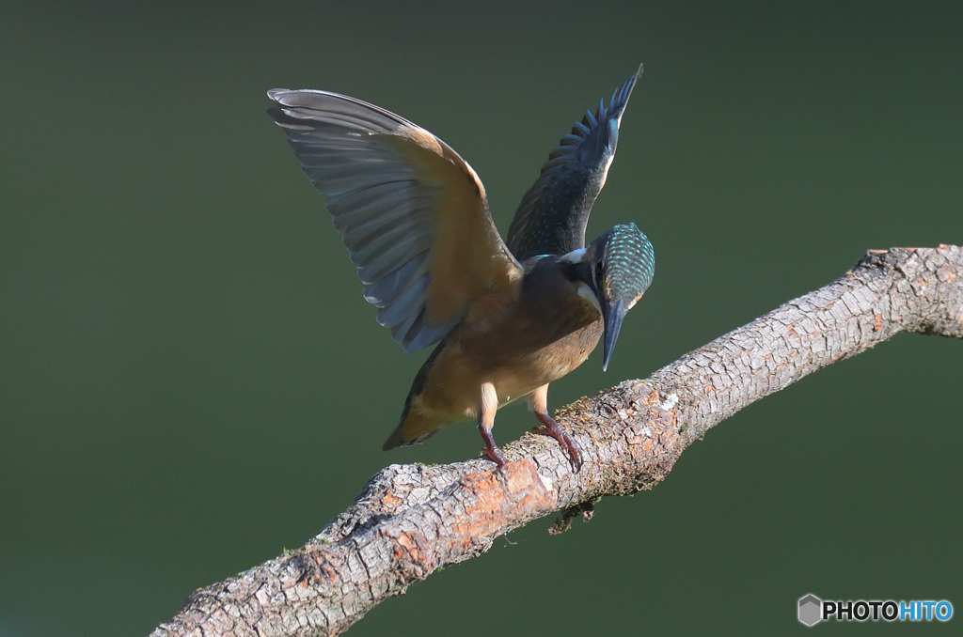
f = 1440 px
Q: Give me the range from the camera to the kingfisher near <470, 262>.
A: 50.5 centimeters
